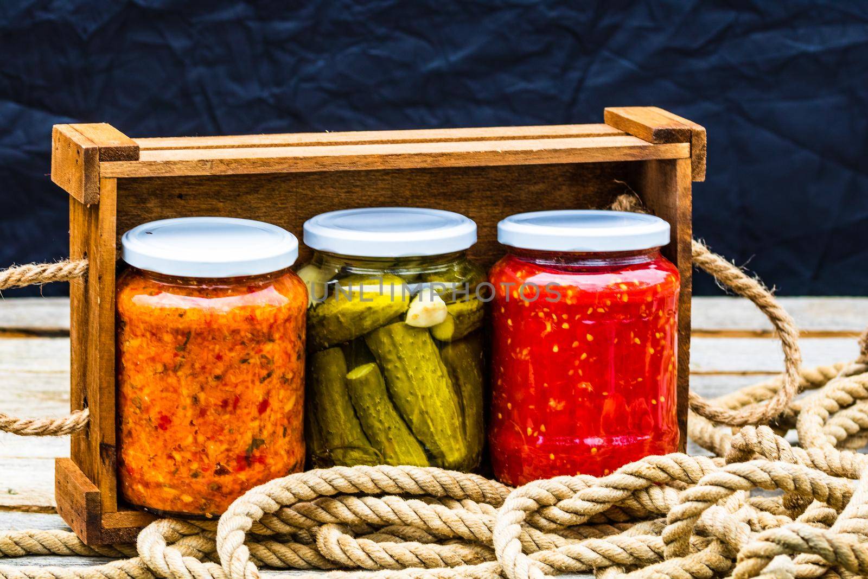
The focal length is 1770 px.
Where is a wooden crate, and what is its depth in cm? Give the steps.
Position in the image: (327, 186)
Opposite edges: (72, 295), (702, 128)
Apparent size = sqrt((702 - 72)^2 + (295 - 128)^2) = 652 px
Real size: about 32.8 cm
Distance = focal length * real size / apparent size = 1770 * 32.8 / 652 = 89.0 cm
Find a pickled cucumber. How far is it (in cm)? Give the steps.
Position in the image: (422, 390)
Opposite edges: (389, 325), (458, 466)
Apparent size = sqrt((458 - 389)^2 + (466 - 325)^2) = 157 px
Real size: about 7.7 cm
Distance = focal length * real size / apparent size = 1770 * 7.7 / 157 = 86.8 cm
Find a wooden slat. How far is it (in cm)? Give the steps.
Position in the image: (390, 158)
Opposite edges: (100, 166), (685, 145)
Apparent size = sqrt((685 - 100)^2 + (166 - 145)^2) = 585 px
Real size: about 28.7 cm
Distance = focal length * real size / apparent size = 1770 * 28.7 / 585 = 86.8 cm
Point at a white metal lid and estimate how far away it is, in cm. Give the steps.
Position in the image: (209, 247)
Opposite edges: (121, 247), (298, 248)
Apparent size = sqrt((298 - 121)^2 + (248 - 247)^2) = 177 px
Real size: about 8.3 cm
Distance = focal length * real size / apparent size = 1770 * 8.3 / 177 = 83.0 cm
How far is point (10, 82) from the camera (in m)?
1.215
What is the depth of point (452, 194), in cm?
94.5
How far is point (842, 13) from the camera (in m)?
1.243
